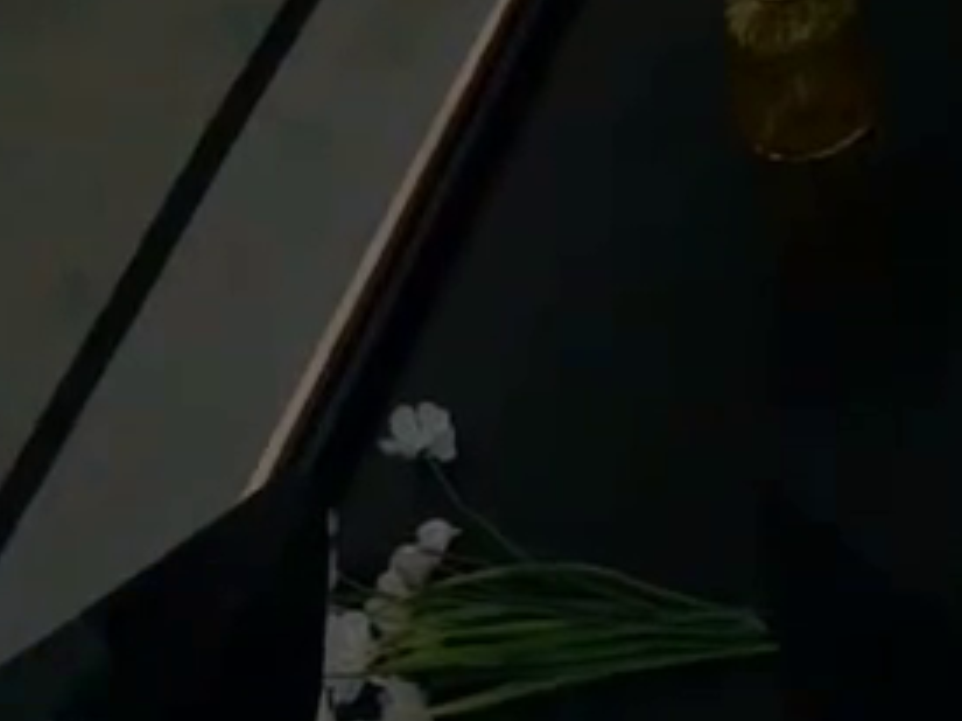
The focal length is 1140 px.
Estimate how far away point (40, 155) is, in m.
2.04
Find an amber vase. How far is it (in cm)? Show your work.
Pixel: (806, 85)
Endpoints: (729, 47), (862, 34)
Size in the image = sqrt((862 - 729)^2 + (47 - 34)^2) = 134 px
Actual size ≈ 5.1 cm
Distance = focal length * actual size / size in the image = 1140 * 5.1 / 134 = 43.4 cm
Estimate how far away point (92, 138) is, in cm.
200.8
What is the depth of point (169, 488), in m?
1.58
